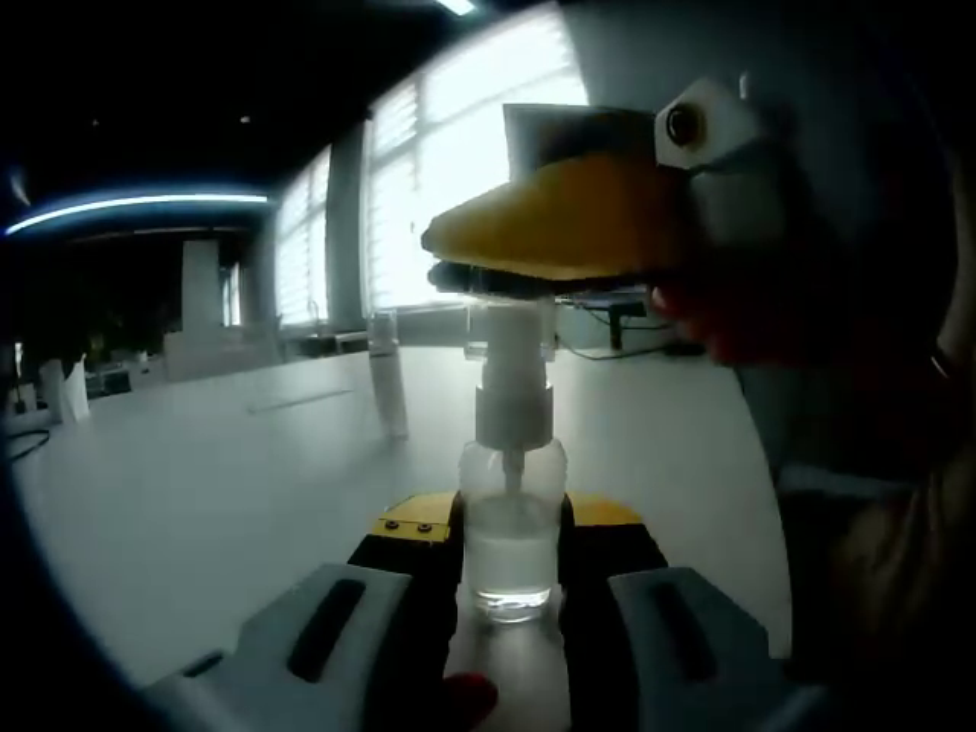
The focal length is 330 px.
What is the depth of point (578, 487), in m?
0.194
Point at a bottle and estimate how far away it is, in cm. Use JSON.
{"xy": [513, 465], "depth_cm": 8.9}
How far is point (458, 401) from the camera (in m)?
0.439
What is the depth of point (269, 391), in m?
0.539
